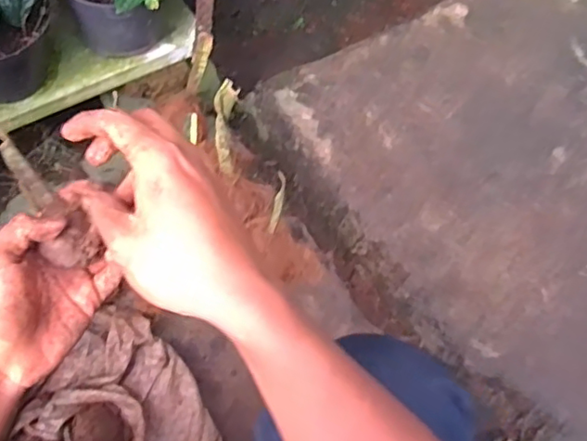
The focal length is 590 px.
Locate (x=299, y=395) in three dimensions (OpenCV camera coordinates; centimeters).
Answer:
(0.0, 9.5, 33.5)

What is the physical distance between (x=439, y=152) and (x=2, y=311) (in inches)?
37.09

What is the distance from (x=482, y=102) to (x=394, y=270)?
398 millimetres

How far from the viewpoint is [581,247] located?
1143 mm

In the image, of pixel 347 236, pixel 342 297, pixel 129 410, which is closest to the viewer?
pixel 129 410

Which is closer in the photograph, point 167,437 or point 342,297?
point 167,437

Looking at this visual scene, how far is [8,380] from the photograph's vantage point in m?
0.378

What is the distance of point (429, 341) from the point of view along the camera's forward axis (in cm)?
105.5

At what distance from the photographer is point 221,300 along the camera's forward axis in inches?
12.41

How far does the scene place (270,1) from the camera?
1.278m

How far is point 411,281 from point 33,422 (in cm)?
65.4

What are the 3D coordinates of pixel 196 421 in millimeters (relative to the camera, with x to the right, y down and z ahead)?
(-140, 275, 816)

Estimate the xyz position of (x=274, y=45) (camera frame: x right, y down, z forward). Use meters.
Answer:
(-0.052, -0.389, 1.316)

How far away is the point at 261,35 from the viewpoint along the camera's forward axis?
1.284 metres

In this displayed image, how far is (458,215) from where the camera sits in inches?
44.27

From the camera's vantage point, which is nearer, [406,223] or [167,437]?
[167,437]

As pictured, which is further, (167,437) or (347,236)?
(347,236)

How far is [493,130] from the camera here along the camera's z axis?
3.977 ft

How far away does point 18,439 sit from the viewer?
0.772 m

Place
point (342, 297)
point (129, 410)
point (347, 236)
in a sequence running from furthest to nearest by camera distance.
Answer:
point (347, 236) > point (342, 297) > point (129, 410)

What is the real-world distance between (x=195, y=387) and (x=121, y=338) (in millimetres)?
126

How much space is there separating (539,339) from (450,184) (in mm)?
292

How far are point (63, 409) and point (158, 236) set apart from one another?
22.90 inches
